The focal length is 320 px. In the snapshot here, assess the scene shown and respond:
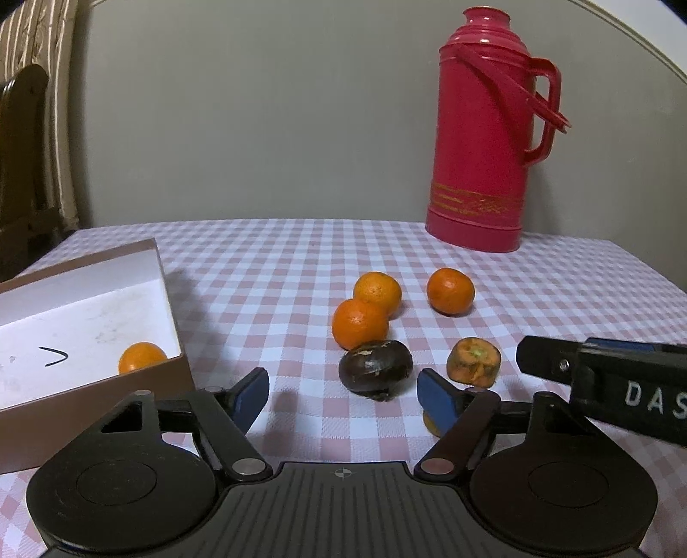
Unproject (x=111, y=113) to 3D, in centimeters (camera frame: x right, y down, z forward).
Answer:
(-45.7, -36.3, 43.2)

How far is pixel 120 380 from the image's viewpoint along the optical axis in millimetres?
122

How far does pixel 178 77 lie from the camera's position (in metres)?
0.416

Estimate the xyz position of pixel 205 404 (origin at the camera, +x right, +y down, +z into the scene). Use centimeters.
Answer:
(-4.2, 3.3, 8.8)

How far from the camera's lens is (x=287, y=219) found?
50.3 centimetres

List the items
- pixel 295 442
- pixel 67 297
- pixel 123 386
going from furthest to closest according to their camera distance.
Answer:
pixel 67 297, pixel 295 442, pixel 123 386

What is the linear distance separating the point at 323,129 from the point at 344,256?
0.816 ft

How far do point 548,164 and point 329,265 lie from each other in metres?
0.476

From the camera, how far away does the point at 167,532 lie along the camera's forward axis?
0.123ft

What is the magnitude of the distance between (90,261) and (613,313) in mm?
568

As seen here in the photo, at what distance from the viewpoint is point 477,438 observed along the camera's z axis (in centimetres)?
7.1

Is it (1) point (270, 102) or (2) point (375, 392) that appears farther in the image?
(1) point (270, 102)

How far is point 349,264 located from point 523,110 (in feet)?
0.993

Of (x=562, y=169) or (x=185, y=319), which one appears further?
(x=562, y=169)

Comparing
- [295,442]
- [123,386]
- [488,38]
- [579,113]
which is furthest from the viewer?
[579,113]

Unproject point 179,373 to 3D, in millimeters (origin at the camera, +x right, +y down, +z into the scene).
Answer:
(-82, 38, 142)

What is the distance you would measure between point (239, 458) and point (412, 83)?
550 mm

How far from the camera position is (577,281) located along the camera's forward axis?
1.115 feet

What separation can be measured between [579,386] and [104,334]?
0.304 metres

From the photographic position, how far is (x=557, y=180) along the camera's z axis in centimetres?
49.4

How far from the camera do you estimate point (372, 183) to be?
0.515 meters

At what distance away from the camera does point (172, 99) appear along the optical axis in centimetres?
43.6

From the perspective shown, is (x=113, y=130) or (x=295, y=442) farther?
(x=113, y=130)
